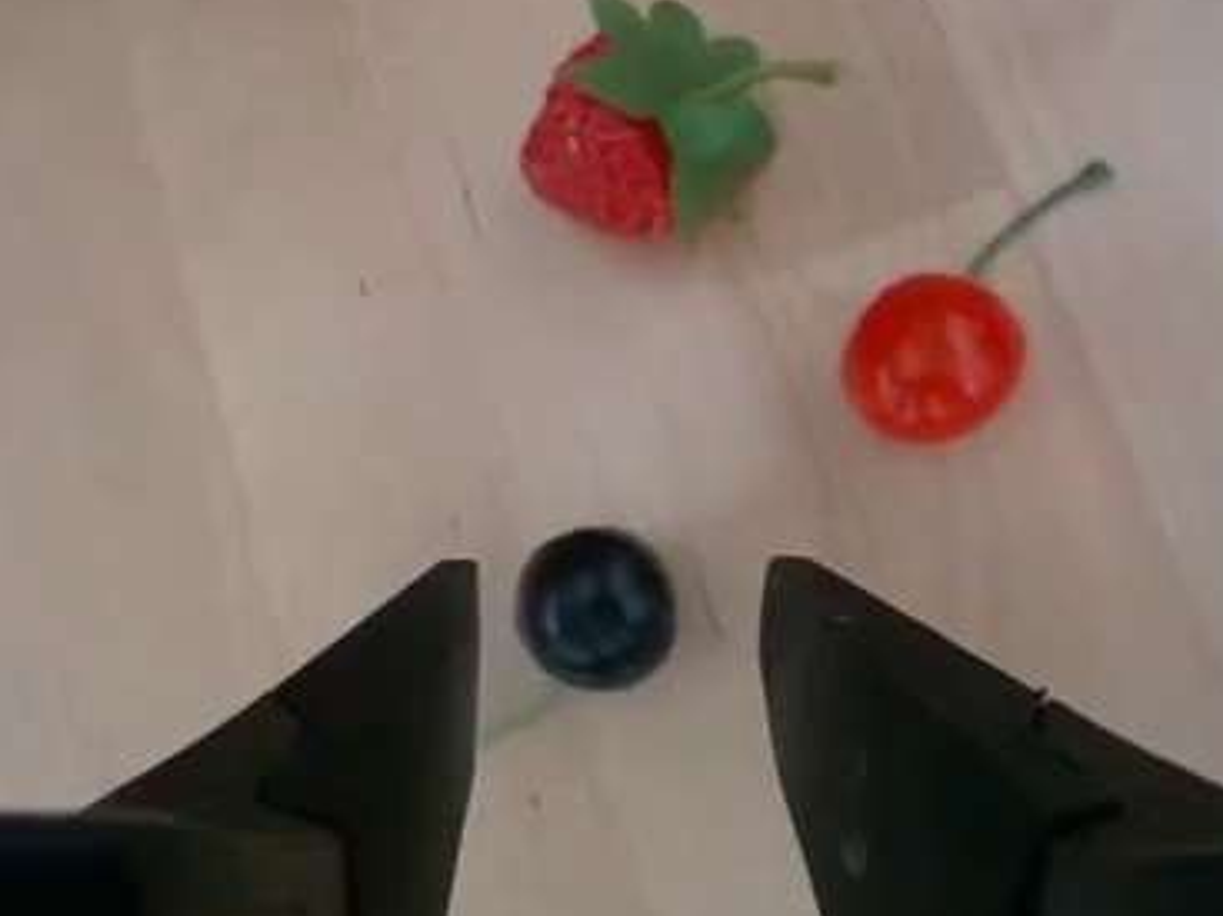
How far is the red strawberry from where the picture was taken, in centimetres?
15.5 cm
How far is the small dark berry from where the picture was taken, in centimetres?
15.4 cm
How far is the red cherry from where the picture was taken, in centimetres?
14.5 cm
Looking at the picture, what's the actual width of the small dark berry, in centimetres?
2.3 cm
